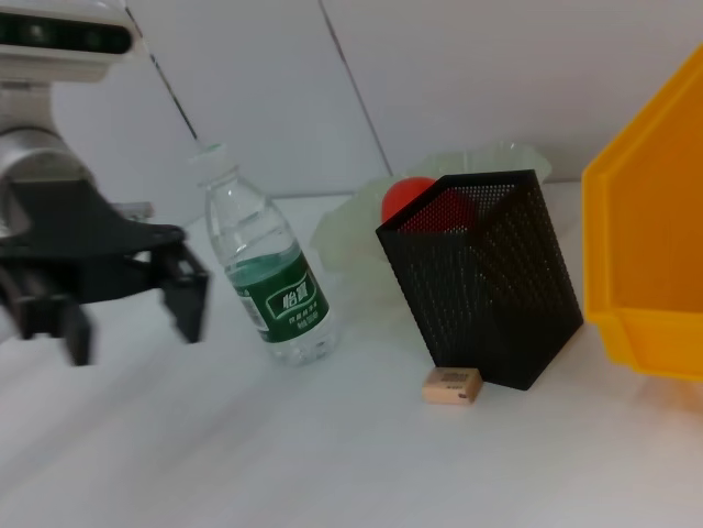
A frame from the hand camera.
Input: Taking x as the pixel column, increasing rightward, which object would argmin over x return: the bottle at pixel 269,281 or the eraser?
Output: the bottle
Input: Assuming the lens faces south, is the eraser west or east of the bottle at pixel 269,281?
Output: west
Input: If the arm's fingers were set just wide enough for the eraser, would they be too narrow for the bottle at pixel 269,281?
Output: yes
